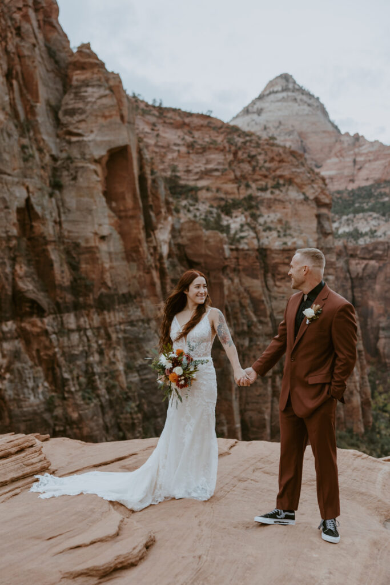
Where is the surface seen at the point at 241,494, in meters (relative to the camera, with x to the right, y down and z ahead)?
(0.49, 2.14, 5.00)

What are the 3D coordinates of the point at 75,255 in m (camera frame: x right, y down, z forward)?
(-4.61, -1.42, 18.17)

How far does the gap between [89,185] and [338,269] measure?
36.8 m

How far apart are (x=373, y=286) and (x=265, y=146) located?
20758mm

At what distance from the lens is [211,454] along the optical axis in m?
4.94

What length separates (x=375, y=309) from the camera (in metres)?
49.8

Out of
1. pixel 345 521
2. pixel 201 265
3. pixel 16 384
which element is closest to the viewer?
pixel 345 521

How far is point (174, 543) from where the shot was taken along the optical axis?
380cm

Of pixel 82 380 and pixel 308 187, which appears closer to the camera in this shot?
pixel 82 380

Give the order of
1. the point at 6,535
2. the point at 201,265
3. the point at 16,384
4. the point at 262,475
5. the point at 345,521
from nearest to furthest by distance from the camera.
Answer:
1. the point at 6,535
2. the point at 345,521
3. the point at 262,475
4. the point at 16,384
5. the point at 201,265

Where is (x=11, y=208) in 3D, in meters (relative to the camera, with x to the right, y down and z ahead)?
(-5.87, -2.68, 15.15)

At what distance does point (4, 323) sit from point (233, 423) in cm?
1599

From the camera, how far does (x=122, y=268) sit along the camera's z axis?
20.3m

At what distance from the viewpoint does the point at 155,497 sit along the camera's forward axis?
4.72 meters

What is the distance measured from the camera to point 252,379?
4.57 metres

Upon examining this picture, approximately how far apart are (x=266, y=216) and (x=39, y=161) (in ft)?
68.4

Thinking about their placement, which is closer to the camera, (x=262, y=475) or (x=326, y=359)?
(x=326, y=359)

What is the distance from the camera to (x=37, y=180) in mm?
16703

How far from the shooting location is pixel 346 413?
34.9m

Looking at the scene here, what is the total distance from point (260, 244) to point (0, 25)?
2124 cm

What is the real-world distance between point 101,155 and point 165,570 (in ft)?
58.6

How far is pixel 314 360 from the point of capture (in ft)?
12.8

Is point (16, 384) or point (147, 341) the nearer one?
point (16, 384)
